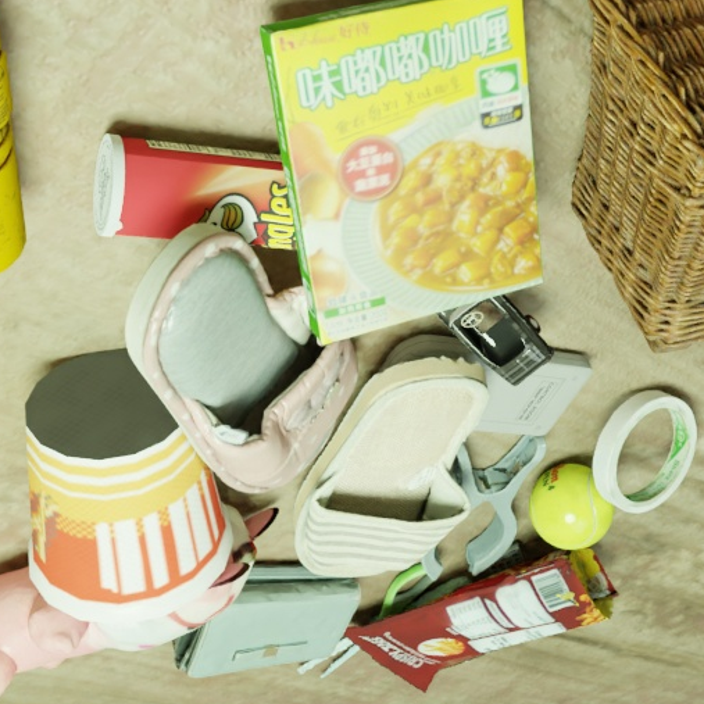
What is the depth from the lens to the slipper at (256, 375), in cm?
71.6
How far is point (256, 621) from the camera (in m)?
0.959
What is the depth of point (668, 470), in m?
0.946
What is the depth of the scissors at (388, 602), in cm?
107.1
